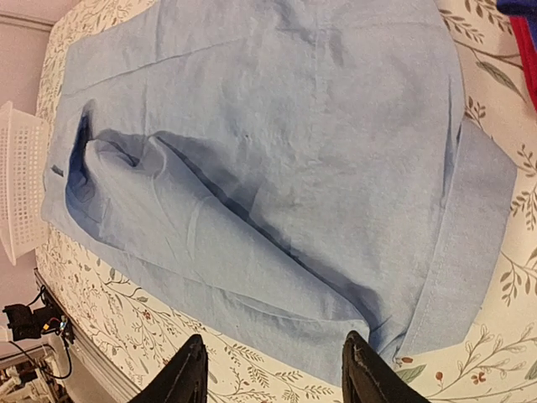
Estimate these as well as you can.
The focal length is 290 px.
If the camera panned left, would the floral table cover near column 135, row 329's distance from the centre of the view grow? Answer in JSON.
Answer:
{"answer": "no"}
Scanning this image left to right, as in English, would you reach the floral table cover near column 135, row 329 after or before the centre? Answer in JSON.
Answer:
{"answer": "before"}
